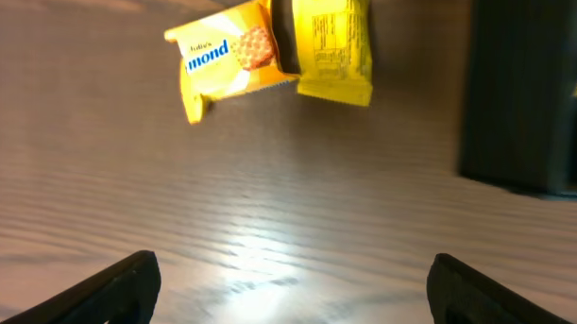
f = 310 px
Distance of point column 512, row 209 relative to point column 439, row 101 in cm? Round it. Use a full sentence.
A string stretched from point column 439, row 101 to point column 512, row 209 would measure 8 centimeters.
Distance of point column 195, row 294 relative to point column 359, row 216 in cm? Round it. Use a full sentence.
A string stretched from point column 359, row 216 to point column 195, row 294 would measure 13 centimeters.
Distance of point column 194, row 75 relative to point column 204, row 27 in cm? Round it. Use a full sentence.
A string stretched from point column 204, row 27 to point column 194, row 75 would measure 3 centimeters.
Tell me how much more distant point column 195, row 294 is than point column 512, row 209. Report lengths in cm. Round it. Use a full sentence.
The distance from the camera to point column 195, row 294 exceeds that to point column 512, row 209 by 3 centimeters.
